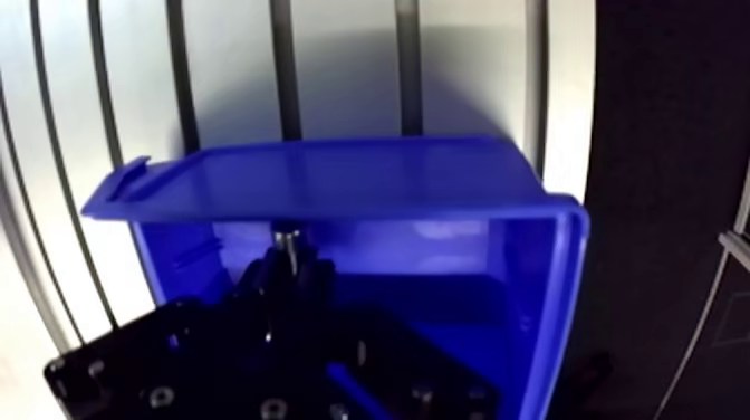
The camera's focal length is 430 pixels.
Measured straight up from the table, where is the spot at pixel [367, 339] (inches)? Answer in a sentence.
The spot at pixel [367, 339] is 3.0in above the table.
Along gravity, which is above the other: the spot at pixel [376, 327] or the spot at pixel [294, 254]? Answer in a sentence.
The one that's higher is the spot at pixel [376, 327].
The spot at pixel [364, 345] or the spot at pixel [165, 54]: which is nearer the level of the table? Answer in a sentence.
The one that's lower is the spot at pixel [165, 54].
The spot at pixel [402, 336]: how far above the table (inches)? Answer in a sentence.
The spot at pixel [402, 336] is 3.0in above the table.
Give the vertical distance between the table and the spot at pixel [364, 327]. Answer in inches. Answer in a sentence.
The spot at pixel [364, 327] is 2.9in above the table.
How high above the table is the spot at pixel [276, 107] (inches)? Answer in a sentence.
Measured up from the table, the spot at pixel [276, 107] is at 0.0in.
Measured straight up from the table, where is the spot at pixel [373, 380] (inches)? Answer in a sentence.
Measured up from the table, the spot at pixel [373, 380] is at 3.3in.
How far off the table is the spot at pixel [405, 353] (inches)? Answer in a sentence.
The spot at pixel [405, 353] is 3.3in above the table.
